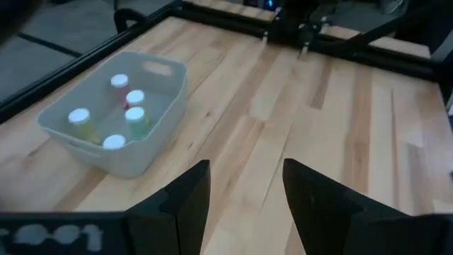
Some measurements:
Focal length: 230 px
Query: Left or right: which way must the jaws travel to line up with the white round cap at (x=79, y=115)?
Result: left
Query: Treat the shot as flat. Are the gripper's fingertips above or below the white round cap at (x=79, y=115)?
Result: below
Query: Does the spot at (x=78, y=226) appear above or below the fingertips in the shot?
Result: below
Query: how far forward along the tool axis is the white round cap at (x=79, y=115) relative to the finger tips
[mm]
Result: 212
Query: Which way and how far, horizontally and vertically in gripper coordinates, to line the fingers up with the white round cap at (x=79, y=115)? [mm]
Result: left 221 and down 35
